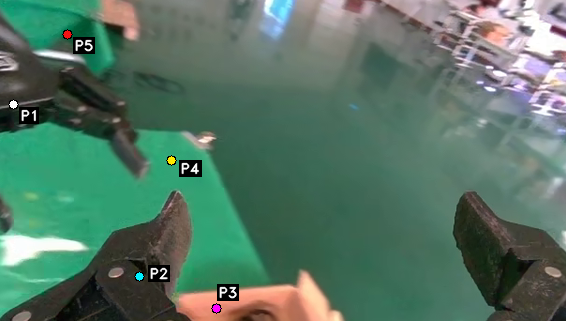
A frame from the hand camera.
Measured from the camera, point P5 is 1640 mm away.
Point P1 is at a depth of 280 mm.
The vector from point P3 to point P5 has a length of 1473 mm.
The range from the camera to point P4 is 860 mm.
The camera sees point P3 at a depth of 586 mm.
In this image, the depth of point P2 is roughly 95 mm.
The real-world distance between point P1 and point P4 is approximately 584 mm.
